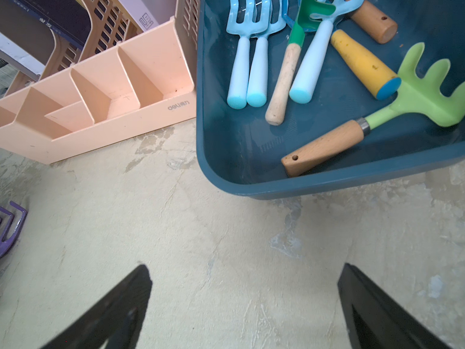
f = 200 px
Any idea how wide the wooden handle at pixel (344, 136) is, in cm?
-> 2.2 centimeters
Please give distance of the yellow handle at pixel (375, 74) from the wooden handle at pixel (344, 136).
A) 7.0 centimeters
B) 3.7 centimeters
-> A)
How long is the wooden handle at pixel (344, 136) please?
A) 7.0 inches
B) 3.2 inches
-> B)
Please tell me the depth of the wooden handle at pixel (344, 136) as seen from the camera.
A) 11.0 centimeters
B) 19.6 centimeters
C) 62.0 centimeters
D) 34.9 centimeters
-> B)
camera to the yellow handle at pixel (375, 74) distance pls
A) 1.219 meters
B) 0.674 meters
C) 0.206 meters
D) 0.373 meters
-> C)
